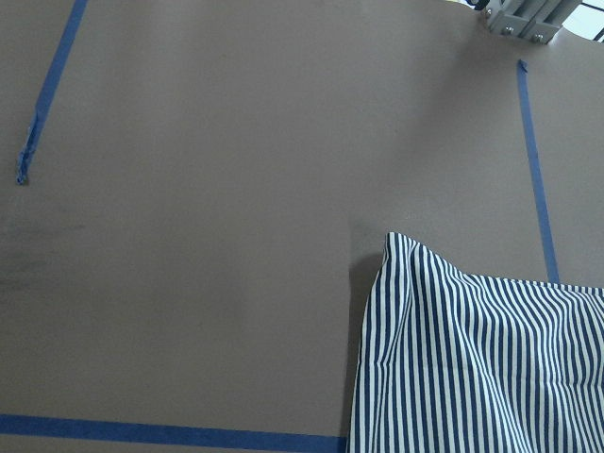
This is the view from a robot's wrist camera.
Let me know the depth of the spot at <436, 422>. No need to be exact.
28 cm
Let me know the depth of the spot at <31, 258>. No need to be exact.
28 cm
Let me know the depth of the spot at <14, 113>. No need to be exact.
31 cm
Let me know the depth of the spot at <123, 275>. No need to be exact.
28 cm
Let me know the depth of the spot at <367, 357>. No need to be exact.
29 cm
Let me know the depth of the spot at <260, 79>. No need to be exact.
36 cm
